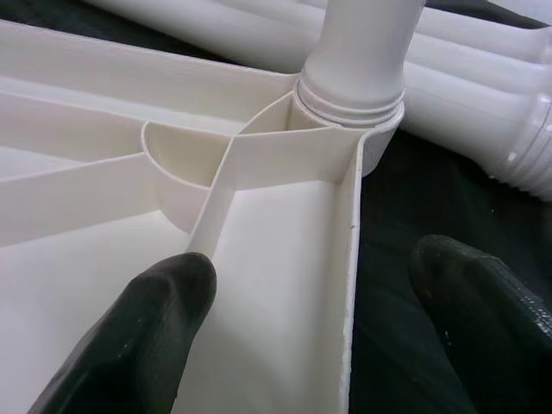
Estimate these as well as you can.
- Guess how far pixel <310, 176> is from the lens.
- The distance between the camera and pixel <310, 176> comes out to 18 cm.
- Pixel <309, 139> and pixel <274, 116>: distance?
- The vector from pixel <309, 139> to pixel <274, 116> has a length of 3 cm.
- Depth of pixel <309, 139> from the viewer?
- The range from the camera to pixel <309, 139> is 16 cm.
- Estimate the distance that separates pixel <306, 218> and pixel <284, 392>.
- The estimated distance from pixel <284, 392> to pixel <306, 218> is 8 cm.
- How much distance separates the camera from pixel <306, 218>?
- The z-distance from the camera to pixel <306, 218> is 17 cm.
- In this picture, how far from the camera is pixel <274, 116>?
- Pixel <274, 116> is at a depth of 18 cm.
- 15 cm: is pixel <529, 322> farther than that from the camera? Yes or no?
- no
